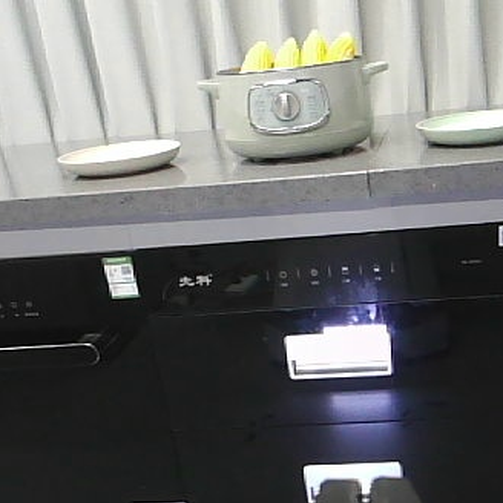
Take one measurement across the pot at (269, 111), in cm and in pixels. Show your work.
Physical size ≈ 23.9 cm
Endpoints: (216, 117), (369, 102)
Apparent size = √((369 - 216)² + (117 - 102)²) = 154 px
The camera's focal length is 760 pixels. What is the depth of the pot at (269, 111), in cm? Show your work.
Distance = focal length × physical size / apparent size = 760 × 23.9 / 154 = 117.9 cm
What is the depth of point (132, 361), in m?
1.236
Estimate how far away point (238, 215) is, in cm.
108.3
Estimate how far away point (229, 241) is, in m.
1.105
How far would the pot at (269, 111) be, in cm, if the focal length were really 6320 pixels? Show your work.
Distance = focal length × physical size / apparent size = 6320 × 23.9 / 154 = 980.8 cm
